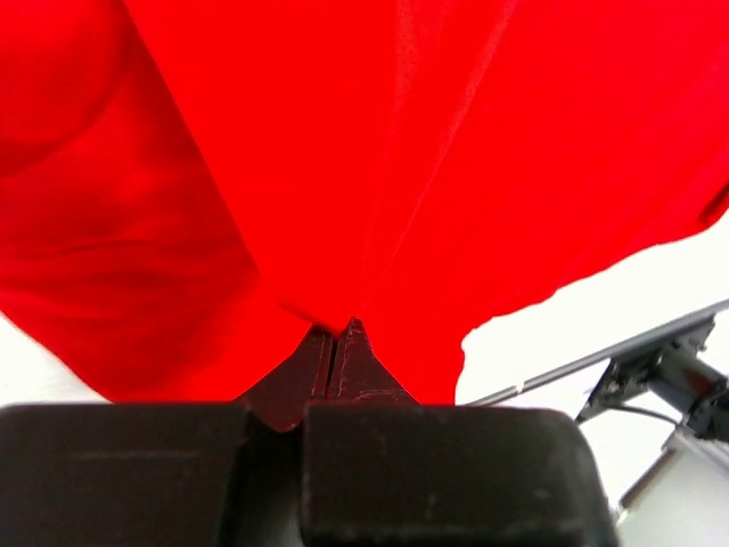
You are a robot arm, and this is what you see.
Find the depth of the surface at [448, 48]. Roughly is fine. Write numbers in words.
One hundred ninety-four millimetres
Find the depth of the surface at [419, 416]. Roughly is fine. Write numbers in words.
Thirty-four millimetres
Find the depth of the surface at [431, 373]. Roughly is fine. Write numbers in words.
Three hundred twenty-one millimetres
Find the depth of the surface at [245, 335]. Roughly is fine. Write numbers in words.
Two hundred twenty-eight millimetres
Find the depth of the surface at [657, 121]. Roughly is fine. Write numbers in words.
Two hundred ninety-six millimetres
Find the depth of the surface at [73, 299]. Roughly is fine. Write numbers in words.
One hundred seventy-six millimetres
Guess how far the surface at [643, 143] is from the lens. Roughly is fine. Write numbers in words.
Three hundred millimetres
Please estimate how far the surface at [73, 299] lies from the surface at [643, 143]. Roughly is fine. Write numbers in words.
Three hundred forty-six millimetres
